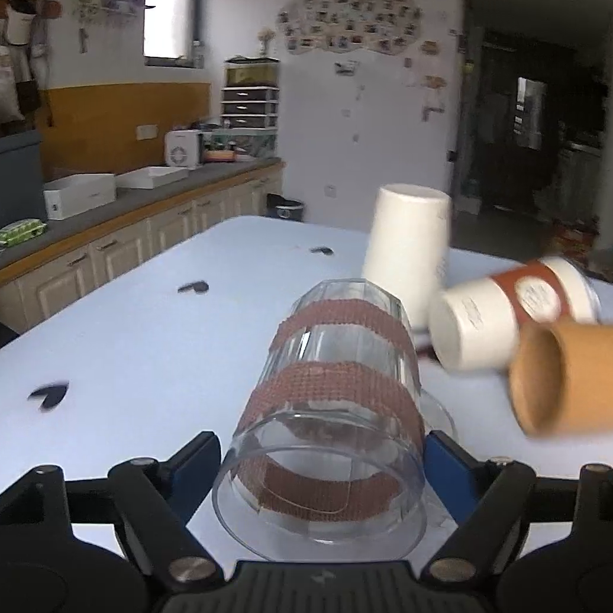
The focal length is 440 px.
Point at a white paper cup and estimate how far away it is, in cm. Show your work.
Pixel: (405, 251)
Opposite edges: (366, 250), (445, 264)
Apparent size = sqrt((445 - 366)^2 + (264 - 250)^2) = 80 px
Actual size: about 6.1 cm
Distance = focal length * actual size / apparent size = 440 * 6.1 / 80 = 33.5 cm
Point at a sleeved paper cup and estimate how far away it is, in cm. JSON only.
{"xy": [505, 320], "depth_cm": 25.7}
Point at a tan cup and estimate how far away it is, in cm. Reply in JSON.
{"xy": [603, 381], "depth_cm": 20.1}
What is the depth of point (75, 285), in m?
1.303
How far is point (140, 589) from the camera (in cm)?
5.2
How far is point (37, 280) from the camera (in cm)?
113.6
